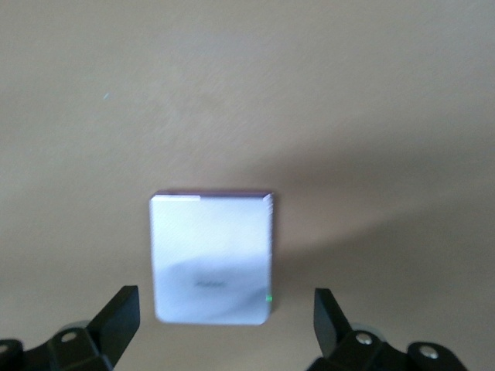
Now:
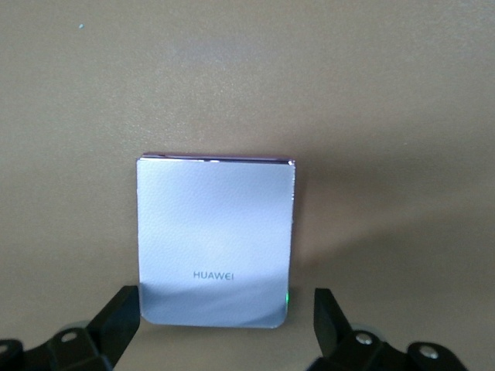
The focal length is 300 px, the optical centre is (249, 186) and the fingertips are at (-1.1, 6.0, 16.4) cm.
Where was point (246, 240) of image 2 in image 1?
[234, 257]
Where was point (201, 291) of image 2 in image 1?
[201, 296]
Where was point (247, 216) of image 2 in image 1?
[235, 239]
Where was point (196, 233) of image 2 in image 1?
[197, 252]
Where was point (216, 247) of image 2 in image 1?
[212, 263]
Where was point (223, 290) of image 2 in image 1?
[218, 295]
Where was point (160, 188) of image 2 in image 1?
[168, 220]
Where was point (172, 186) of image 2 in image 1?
[177, 218]
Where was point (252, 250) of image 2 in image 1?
[239, 264]
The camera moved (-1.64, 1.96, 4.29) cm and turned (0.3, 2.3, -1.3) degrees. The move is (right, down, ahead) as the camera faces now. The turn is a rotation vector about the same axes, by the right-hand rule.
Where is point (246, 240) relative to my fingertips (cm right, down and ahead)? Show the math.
Same point in image 1: (234, 257)
Lens distortion: small
Without the rotation = (234, 257) rotated by (-0.3, -2.3, 1.3) degrees = (220, 258)
Disparity in x = 220 - 246 = -26 px
Pixels from centre = 220 - 249 = -29 px
Depth = (focal length * move right - pixels from centre * move ahead) / disparity = (300 * (-1.64) - (-29) * 4.29) / (-26) = (-492 - (-124.41)) / (-26) = -367.59 / (-26) = 14.1 cm
Right of the camera = (x - centre x) * depth / focal length = (246 - 249) * 14.1 / 300 = -0.1 cm
Down from the camera = (y - centre y) * depth / focal length = (240 - 186) * 14.1 / 300 = 2.5 cm
From the fingertips = (right, down, depth) - fingertips = (-0.1, 2.5, 14.1) - (-1.1, 6.0, 16.4) = (1.0, -3.5, -2.3) cm
Would closing now pinch that exact spot? no
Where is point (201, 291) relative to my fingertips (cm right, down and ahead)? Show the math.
Same point in image 1: (201, 296)
Lens distortion: small
Without the rotation = (201, 296) rotated by (-0.3, -2.3, 1.3) degrees = (186, 297)
Disparity in x = 186 - 201 = -15 px
Pixels from centre = 186 - 249 = -63 px
Depth = (focal length * move right - pixels from centre * move ahead) / disparity = (300 * (-1.64) - (-63) * 4.29) / (-15) = (-492 - (-270.27)) / (-15) = -221.73 / (-15) = 14.8 cm
Right of the camera = (x - centre x) * depth / focal length = (201 - 249) * 14.8 / 300 = -2.4 cm
Down from the camera = (y - centre y) * depth / focal length = (291 - 186) * 14.8 / 300 = 5.2 cm
From the fingertips = (right, down, depth) - fingertips = (-2.4, 5.2, 14.8) - (-1.1, 6.0, 16.4) = (-1.3, -0.8, -1.6) cm
Would closing now pinch that exact spot? yes
